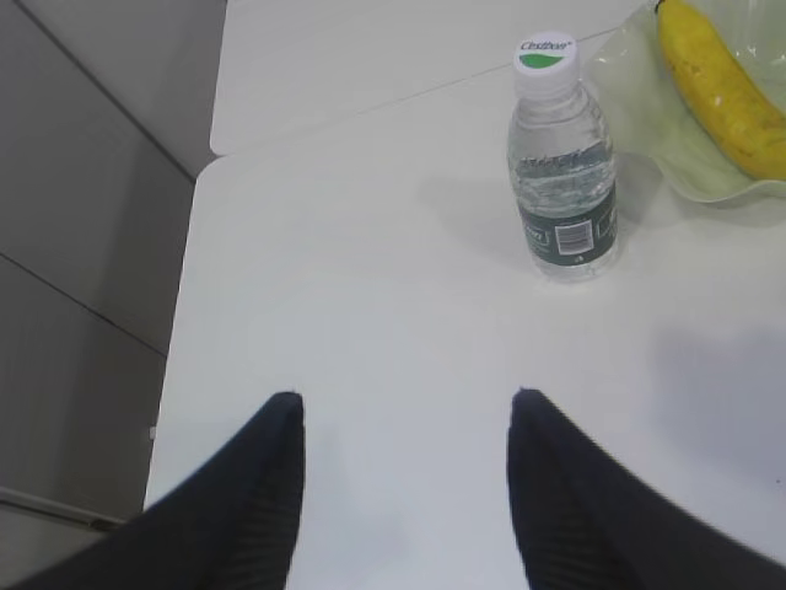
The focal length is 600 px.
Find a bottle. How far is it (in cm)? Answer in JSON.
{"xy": [560, 154], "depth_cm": 31.9}
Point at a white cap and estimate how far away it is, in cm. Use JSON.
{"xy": [547, 66], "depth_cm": 28.0}
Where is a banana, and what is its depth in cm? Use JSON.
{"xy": [725, 98], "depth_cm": 40.6}
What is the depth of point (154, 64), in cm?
116.5
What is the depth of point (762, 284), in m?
0.367
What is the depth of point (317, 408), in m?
0.424
